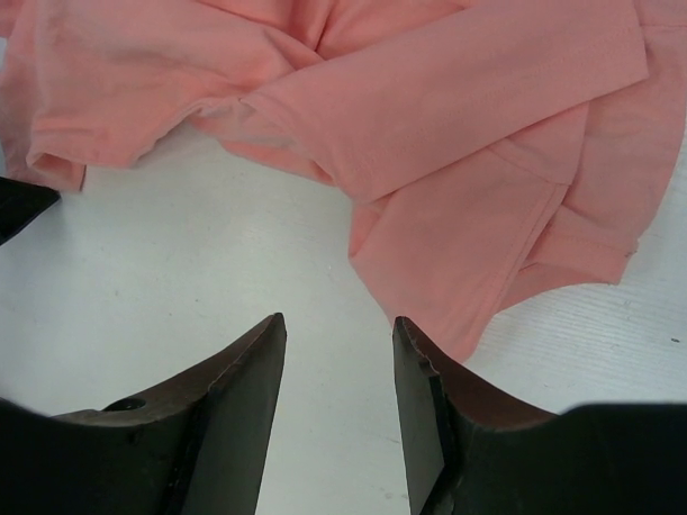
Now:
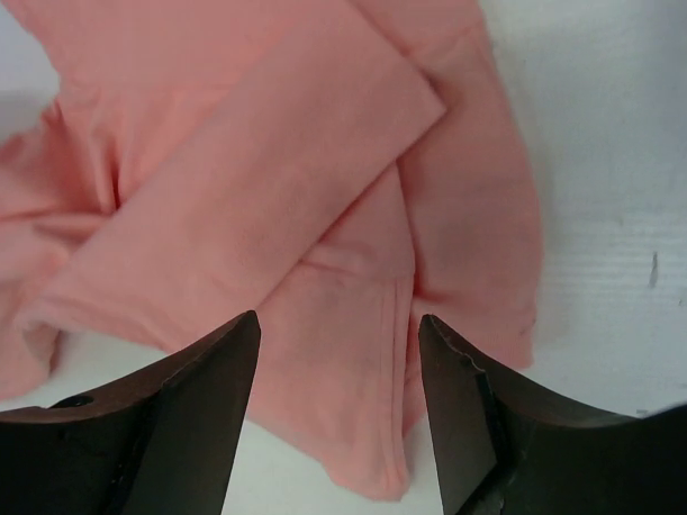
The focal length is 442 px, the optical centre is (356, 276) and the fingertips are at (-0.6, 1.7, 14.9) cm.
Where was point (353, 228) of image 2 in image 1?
[537, 137]
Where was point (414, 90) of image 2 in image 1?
[633, 53]
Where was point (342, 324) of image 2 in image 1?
[497, 206]
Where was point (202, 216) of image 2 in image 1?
[429, 83]
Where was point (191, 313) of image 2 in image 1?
[377, 154]
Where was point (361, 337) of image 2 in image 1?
[507, 221]
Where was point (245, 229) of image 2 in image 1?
[458, 107]
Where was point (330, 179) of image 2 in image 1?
[540, 94]
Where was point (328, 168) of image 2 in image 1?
[543, 86]
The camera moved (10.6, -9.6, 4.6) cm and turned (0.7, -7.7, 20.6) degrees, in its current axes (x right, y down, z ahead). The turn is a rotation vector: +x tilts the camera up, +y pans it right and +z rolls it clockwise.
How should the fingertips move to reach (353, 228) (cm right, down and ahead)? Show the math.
Same point in image 1: (537, 137)
Lens distortion: small
Without the rotation = (537, 137) rotated by (-0.7, 7.7, -20.6) degrees = (544, 66)
Shift in x = 544 − 353 = 191 px
Pixels from centre = 544 − 356 = 188 px
Depth = (focal length × move right − pixels from centre × move ahead) / shift = (442 × 10.6 − 188 × 4.6) / 191 = (4685.2 − 864.8) / 191 = 3820.4 / 191 = 20.0 cm
Right of the camera = (x − centre x) × depth / focal length = (353 − 356) × 20.0 / 442 = -0.1 cm
Down from the camera = (y − centre y) × depth / focal length = (228 − 276) × 20.0 / 442 = -2.2 cm
Offset = (right, down, depth) − fingertips = (-0.1, -2.2, 20.0) − (-0.6, 1.7, 14.9) = (0.5, -3.9, 5.1) cm
Would closing now pinch that exact spot? no
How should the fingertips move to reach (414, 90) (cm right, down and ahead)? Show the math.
Same point in image 1: (633, 53)
Lens distortion: small
Without the rotation = (633, 53) rotated by (-0.7, 7.7, -20.6) degrees = (612, -59)
Shift in x = 612 − 414 = 198 px
Pixels from centre = 612 − 356 = 256 px
Depth = (focal length × move right − pixels from centre × move ahead) / shift = (442 × 10.6 − 256 × 4.6) / 198 = (4685.2 − 1177.6) / 198 = 3507.6 / 198 = 17.7 cm
Right of the camera = (x − centre x) × depth / focal length = (414 − 356) × 17.7 / 442 = 2.3 cm
Down from the camera = (y − centre y) × depth / focal length = (90 − 276) × 17.7 / 442 = -7.4 cm
Offset = (right, down, depth) − fingertips = (2.3, -7.4, 17.7) − (-0.6, 1.7, 14.9) = (2.9, -9.1, 2.8) cm
Would closing now pinch that exact spot? no
